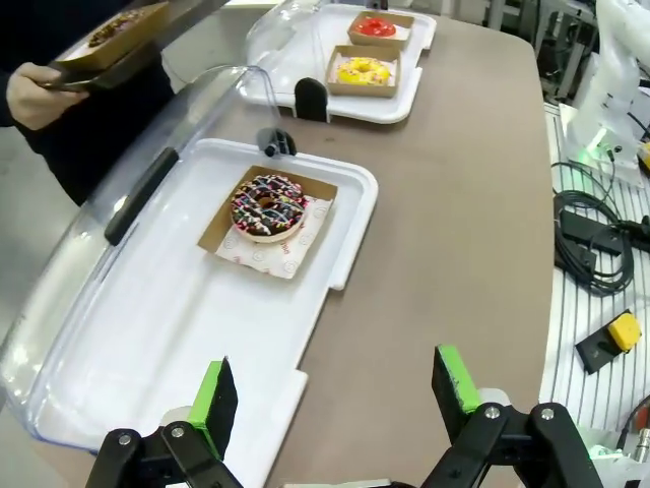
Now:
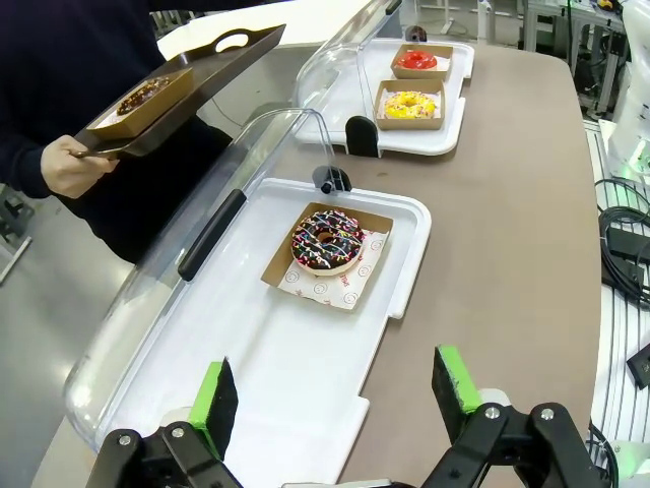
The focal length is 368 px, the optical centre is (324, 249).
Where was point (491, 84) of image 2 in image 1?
[450, 58]
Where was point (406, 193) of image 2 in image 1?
[354, 161]
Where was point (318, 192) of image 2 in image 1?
[261, 155]
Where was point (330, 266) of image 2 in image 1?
[270, 233]
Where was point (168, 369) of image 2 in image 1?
[102, 339]
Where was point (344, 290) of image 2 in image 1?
[284, 258]
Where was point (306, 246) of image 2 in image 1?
[245, 211]
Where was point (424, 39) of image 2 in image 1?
[385, 7]
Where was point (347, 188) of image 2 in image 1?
[292, 152]
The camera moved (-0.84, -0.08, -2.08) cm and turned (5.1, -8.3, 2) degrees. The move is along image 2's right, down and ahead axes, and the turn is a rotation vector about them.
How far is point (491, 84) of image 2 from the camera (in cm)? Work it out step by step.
In image 1: (450, 58)
Lens distortion: too large to triangulate
Depth ≈ 69.0 cm
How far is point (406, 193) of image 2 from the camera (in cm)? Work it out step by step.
In image 1: (354, 161)
Lens distortion: small
With the camera's turn undone = (354, 161) rotated by (-5.1, 8.3, -2) degrees = (405, 192)
Disparity in x = 405 − 406 = -1 px, too small to triangulate
Depth ≈ 54.8 cm
